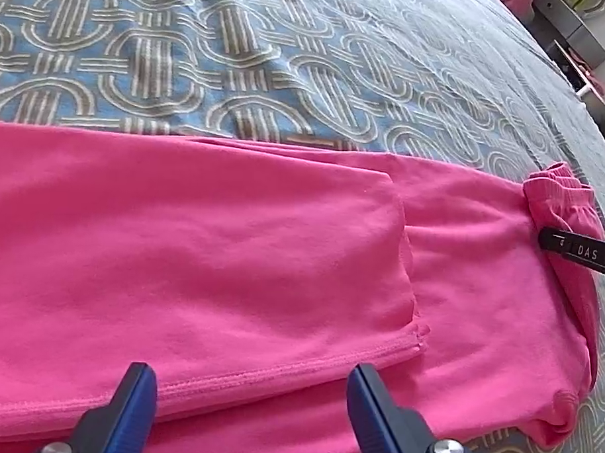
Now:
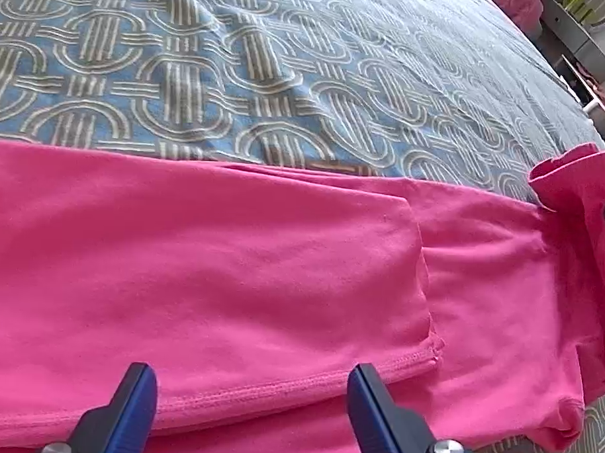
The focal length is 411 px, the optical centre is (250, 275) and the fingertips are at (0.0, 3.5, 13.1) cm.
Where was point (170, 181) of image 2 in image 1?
[133, 156]
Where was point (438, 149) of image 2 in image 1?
[424, 126]
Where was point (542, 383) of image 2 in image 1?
[536, 372]
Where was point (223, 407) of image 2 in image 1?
[181, 398]
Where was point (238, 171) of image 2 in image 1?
[207, 145]
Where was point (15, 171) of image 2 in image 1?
out of view
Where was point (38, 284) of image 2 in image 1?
out of view
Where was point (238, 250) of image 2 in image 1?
[205, 228]
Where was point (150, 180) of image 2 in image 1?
[112, 156]
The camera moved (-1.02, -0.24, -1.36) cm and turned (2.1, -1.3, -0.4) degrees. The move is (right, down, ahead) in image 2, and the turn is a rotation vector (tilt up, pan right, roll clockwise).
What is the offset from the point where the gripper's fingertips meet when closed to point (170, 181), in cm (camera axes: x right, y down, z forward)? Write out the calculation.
Match in image 1: (133, 156)
Lens distortion: too large to triangulate
Depth by eye ≈ 18.1 cm
Right of the camera ≈ -3.6 cm
Down from the camera ≈ -4.3 cm
From the fingertips = (right, down, depth) - fingertips = (-3.6, -4.3, 18.1) - (0.0, 3.5, 13.1) = (-3.6, -7.8, 5.0) cm
Would the fingertips close on that exact spot? no
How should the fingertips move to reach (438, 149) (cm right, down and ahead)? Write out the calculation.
Match in image 1: (424, 126)
Lens distortion: too large to triangulate
Depth by eye ≈ 29.7 cm
Right of the camera ≈ 15.3 cm
Down from the camera ≈ -10.2 cm
From the fingertips = (right, down, depth) - fingertips = (15.3, -10.2, 29.7) - (0.0, 3.5, 13.1) = (15.3, -13.7, 16.6) cm
Would the fingertips close on that exact spot? no
